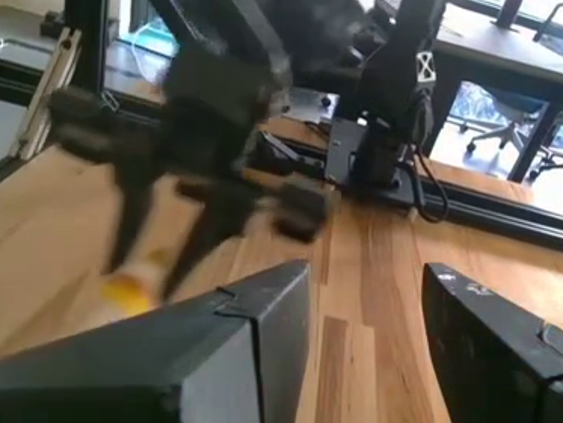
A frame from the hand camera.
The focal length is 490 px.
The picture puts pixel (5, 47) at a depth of 2917 mm.
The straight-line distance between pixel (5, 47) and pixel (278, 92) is 3182 mm.
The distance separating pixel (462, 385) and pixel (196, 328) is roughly 47 mm.
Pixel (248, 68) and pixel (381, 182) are 360 mm apart.
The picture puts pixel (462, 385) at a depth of 82 mm.
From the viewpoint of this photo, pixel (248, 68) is 270 mm away.
